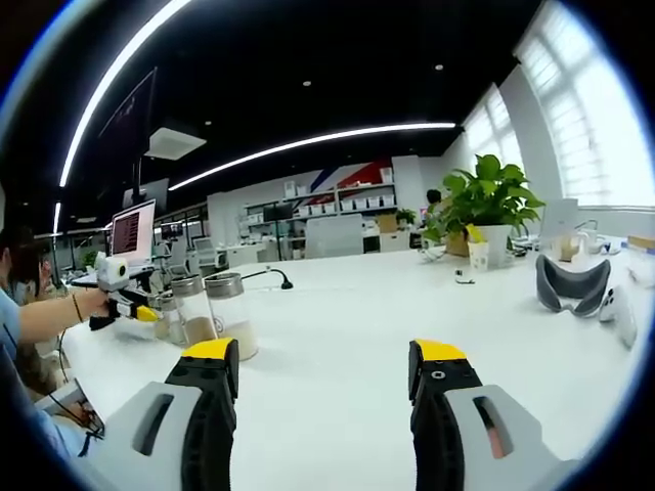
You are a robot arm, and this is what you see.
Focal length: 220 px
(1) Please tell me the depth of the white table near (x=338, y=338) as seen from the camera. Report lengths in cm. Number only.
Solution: 31.8
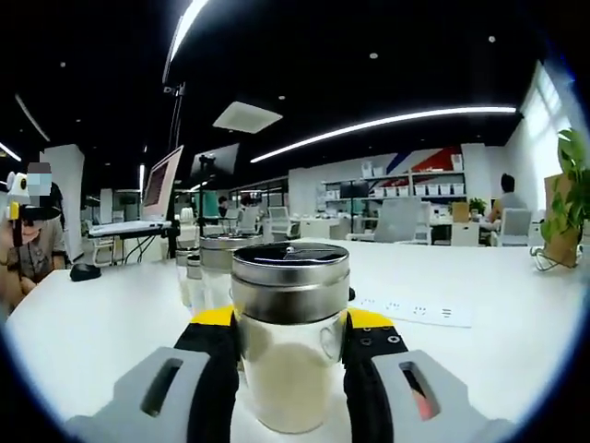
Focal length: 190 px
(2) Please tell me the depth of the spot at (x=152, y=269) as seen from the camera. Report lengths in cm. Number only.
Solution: 44.1
